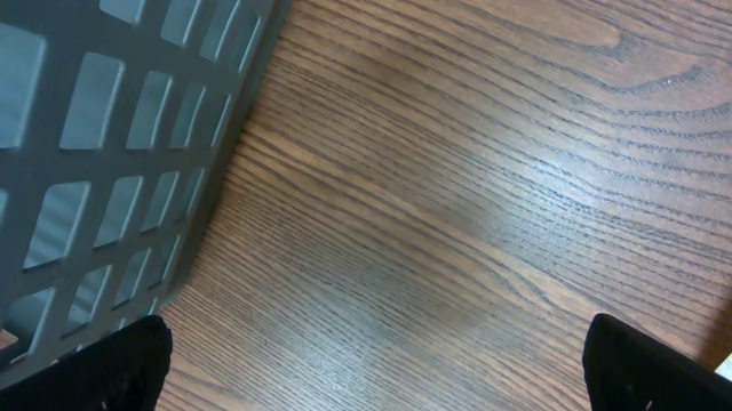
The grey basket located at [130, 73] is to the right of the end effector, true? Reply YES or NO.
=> NO
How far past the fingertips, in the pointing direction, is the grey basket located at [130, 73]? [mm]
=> about 58 mm
